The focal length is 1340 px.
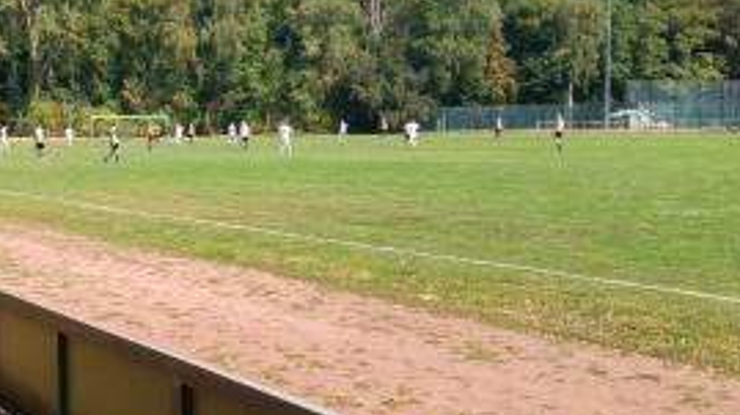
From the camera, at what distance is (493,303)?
14.6 m

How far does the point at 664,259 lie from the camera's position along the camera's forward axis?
1843 cm

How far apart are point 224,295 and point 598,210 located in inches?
502

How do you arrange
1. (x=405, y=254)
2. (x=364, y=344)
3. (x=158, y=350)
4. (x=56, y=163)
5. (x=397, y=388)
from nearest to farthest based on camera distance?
(x=158, y=350) → (x=397, y=388) → (x=364, y=344) → (x=405, y=254) → (x=56, y=163)

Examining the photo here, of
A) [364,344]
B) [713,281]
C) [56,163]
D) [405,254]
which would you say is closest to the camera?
[364,344]

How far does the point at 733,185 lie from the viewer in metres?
33.9

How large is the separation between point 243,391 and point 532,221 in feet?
59.7

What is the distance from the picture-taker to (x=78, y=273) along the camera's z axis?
17576 mm

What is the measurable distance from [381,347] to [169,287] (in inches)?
188

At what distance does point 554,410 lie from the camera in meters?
9.63

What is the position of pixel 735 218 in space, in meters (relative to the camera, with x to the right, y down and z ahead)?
(6.52, 0.21, 24.63)

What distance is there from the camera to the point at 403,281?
16.5m

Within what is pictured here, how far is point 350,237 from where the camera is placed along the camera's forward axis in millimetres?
22025

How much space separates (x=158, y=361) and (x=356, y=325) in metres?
6.07

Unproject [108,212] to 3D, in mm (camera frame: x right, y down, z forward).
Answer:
(-5473, 112, 27651)

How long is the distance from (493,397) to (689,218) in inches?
604

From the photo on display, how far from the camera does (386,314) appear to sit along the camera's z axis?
45.9 ft

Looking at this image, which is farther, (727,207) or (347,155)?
(347,155)

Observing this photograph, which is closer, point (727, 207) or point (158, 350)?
point (158, 350)

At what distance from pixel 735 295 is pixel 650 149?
157ft

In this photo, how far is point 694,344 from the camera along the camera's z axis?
1210 centimetres

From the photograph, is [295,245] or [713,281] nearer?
[713,281]

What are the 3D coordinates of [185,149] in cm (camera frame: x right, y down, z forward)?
(-1022, -320, 7361)
